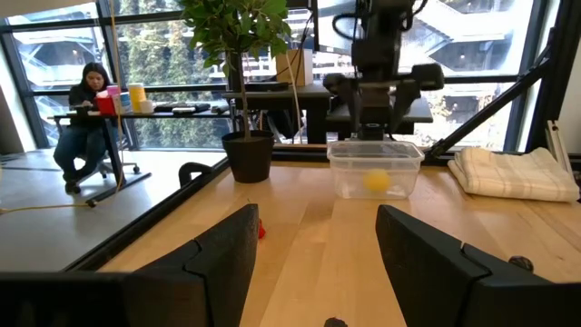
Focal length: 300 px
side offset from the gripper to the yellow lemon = right by 139 mm
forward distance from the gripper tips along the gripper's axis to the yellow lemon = 396 mm
